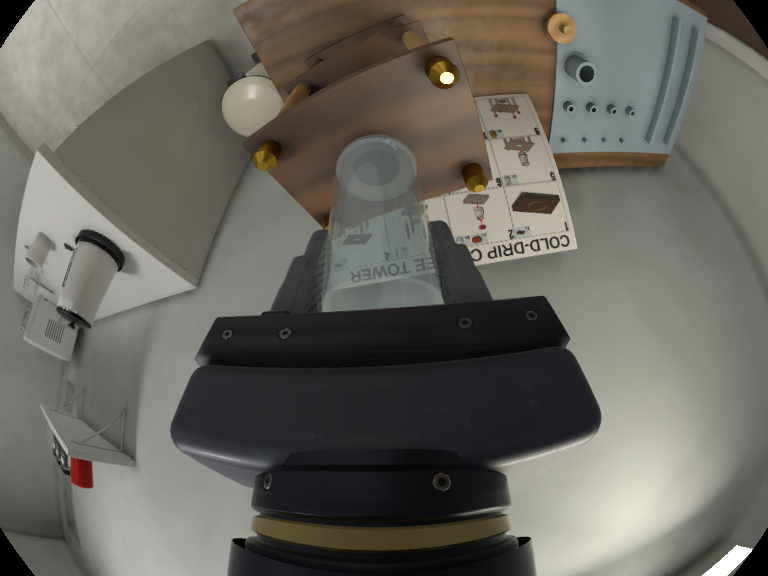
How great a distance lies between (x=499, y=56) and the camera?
31.4 cm

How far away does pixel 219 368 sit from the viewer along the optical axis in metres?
0.06

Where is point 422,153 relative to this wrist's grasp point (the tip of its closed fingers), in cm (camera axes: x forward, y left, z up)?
(3.4, -3.2, 7.6)

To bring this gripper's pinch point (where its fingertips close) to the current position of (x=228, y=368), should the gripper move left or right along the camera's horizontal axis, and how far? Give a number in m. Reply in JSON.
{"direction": "left", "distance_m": 0.040}

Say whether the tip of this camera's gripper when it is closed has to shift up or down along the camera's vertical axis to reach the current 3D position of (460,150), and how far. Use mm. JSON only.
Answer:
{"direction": "up", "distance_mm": 80}

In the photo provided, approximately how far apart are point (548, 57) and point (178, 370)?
108.2cm

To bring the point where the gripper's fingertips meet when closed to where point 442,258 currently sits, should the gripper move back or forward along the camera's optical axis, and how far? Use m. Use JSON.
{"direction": "back", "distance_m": 0.039}

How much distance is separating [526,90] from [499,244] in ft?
1.03

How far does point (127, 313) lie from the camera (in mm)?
788

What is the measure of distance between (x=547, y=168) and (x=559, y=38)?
9.70 inches

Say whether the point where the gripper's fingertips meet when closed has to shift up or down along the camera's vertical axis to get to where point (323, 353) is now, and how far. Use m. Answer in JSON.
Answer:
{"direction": "down", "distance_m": 0.046}

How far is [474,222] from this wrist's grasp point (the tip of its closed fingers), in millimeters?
289

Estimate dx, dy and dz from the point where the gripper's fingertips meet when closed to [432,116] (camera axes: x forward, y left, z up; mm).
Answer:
(4, -37, 93)

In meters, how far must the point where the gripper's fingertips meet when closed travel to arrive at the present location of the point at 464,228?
0.28

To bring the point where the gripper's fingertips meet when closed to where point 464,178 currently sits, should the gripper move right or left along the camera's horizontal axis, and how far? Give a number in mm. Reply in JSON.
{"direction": "right", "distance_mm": 68}

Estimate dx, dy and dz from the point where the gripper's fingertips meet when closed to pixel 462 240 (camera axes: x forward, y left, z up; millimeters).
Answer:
(245, -124, 44)

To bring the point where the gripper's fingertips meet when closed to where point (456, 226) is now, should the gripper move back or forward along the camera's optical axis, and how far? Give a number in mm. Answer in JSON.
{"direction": "forward", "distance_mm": 246}

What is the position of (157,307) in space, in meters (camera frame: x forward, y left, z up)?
(0.718, 0.788, -0.068)

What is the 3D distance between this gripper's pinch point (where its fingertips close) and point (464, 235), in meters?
0.28

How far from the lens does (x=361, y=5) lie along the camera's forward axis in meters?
0.25
